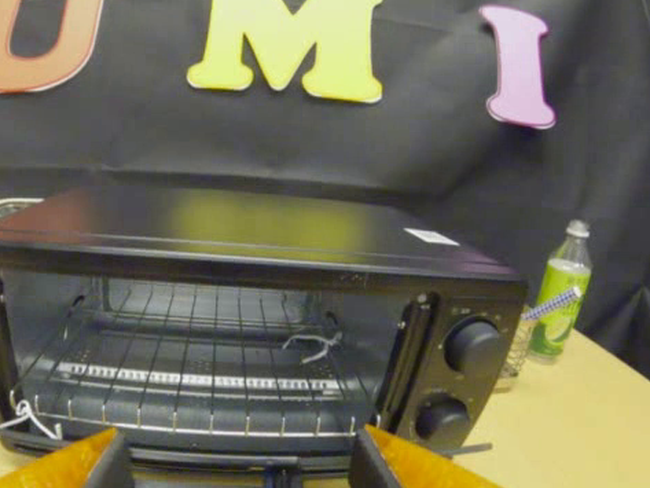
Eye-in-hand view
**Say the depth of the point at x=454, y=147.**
78.7cm or so.

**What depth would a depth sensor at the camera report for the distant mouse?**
There isn't a distant mouse in this view.

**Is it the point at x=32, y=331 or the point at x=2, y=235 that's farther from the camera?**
The point at x=32, y=331 lies farther out.

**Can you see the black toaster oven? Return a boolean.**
True

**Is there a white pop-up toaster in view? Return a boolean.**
False

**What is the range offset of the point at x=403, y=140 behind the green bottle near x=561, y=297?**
I'd say 33.4cm.

